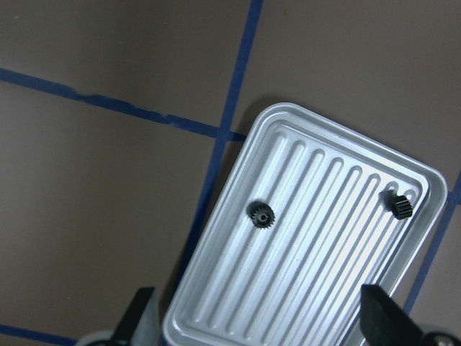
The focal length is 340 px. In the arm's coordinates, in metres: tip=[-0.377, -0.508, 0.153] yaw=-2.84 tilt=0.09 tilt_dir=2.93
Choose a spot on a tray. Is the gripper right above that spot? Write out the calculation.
Tray: at (323, 244)
Going straight down, the gripper lands at: (231, 209)
Offset right in the image ≈ 0.090 m
Offset up in the image ≈ -0.042 m
Image right, in the arm's axes = (cos(yaw), sin(yaw)) = (cos(-2.84), sin(-2.84)) = (-0.955, -0.297)
Image up, in the arm's axes = (-sin(yaw), cos(yaw)) = (0.297, -0.955)
Move = offset right × image right + offset up × image up = 0.090 × (-0.955, -0.297) + (-0.042) × (0.297, -0.955) = (-0.098, 0.013) m
New position = tip + move = (-0.377, -0.508) + (-0.098, 0.013) = (-0.475, -0.495) m
Length of the move = √((-0.098)² + 0.013²) = 0.099 m
Lined up (within 0.02 m)? 0.099 ≥ 0.02, so no
